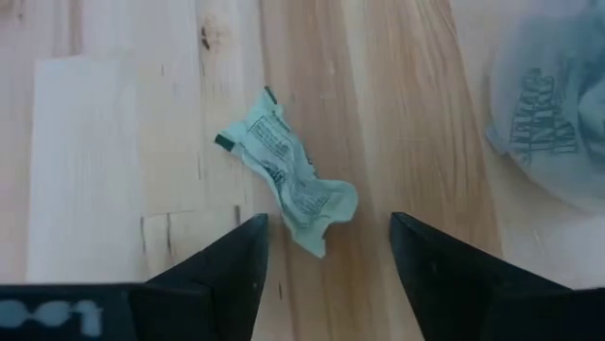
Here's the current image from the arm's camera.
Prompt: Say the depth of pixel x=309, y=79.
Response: ~0.121 m

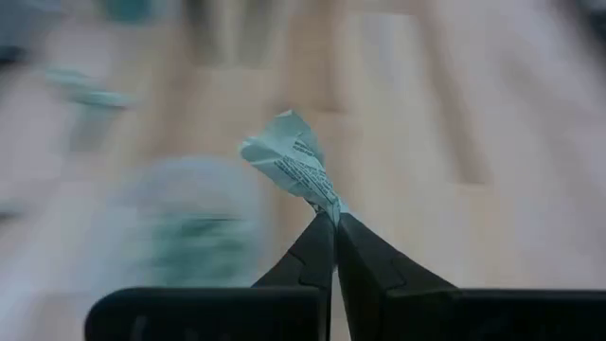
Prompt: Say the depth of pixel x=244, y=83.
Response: ~0.351 m

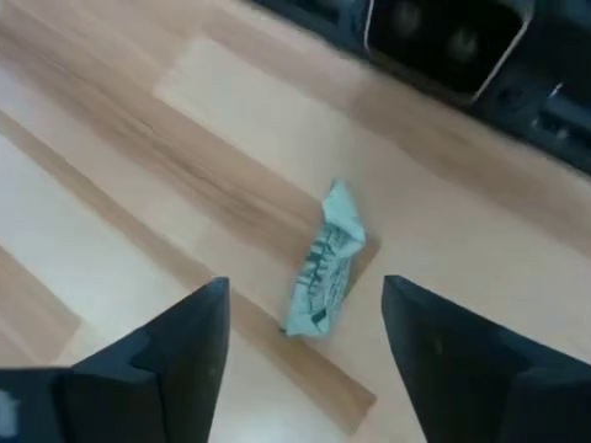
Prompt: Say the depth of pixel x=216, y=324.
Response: ~0.085 m

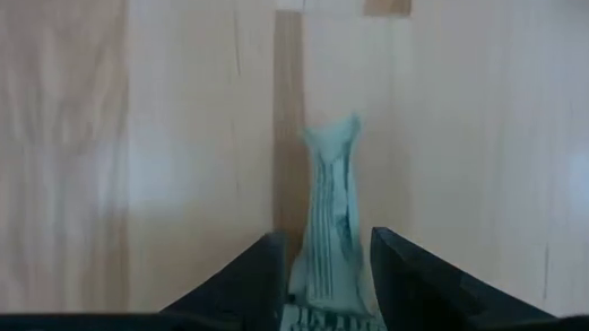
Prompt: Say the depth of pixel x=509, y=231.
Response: ~0.120 m

